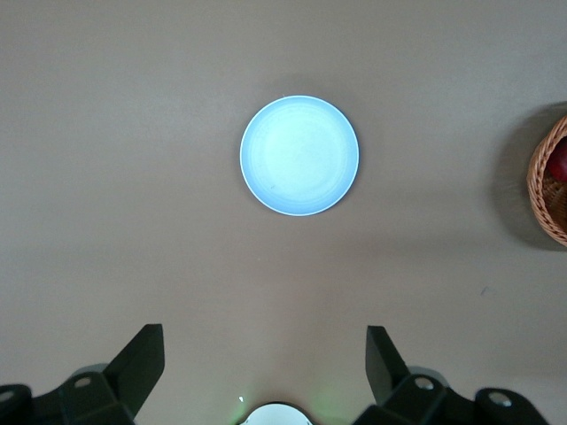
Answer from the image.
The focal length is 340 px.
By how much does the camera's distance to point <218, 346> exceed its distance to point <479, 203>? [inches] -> Around 3.8 inches
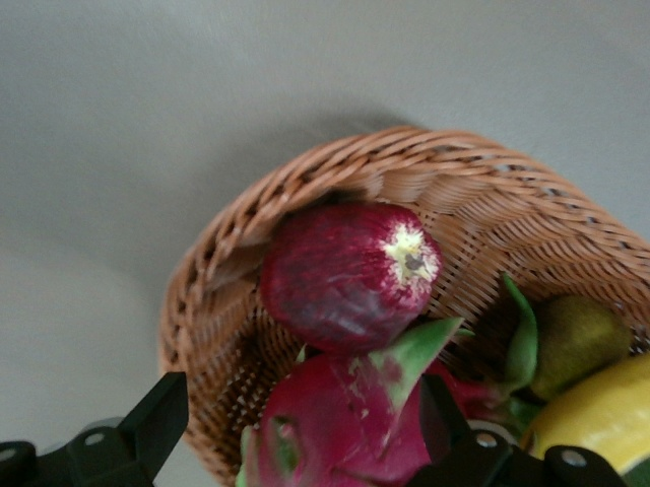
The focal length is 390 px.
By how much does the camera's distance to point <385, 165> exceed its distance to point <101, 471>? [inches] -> Around 3.1 inches
